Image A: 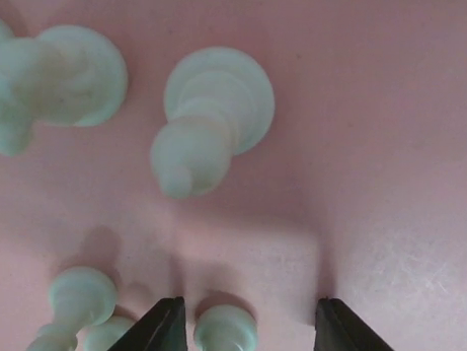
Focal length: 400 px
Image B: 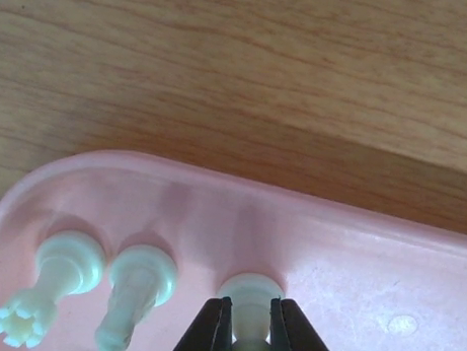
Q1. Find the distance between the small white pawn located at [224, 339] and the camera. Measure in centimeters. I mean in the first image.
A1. 9.1 cm.

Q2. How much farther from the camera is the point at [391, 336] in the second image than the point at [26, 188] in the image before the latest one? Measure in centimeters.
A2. 2.2 cm.

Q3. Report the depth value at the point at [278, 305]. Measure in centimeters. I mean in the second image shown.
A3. 8.5 cm.

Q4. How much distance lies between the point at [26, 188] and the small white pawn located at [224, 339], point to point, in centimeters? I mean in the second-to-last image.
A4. 5.5 cm.

